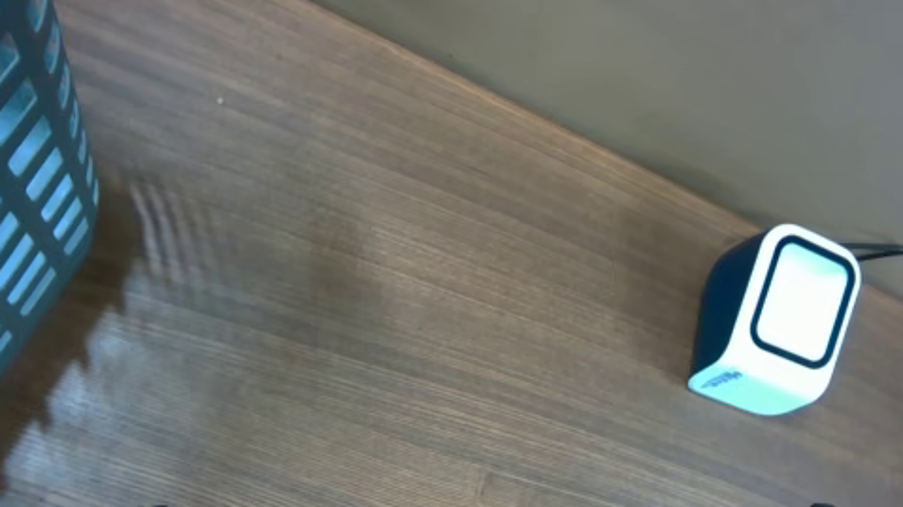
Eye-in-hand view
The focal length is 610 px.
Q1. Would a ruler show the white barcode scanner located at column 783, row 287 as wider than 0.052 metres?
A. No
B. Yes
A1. B.

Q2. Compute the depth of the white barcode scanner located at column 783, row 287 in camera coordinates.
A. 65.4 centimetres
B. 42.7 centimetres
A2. B.

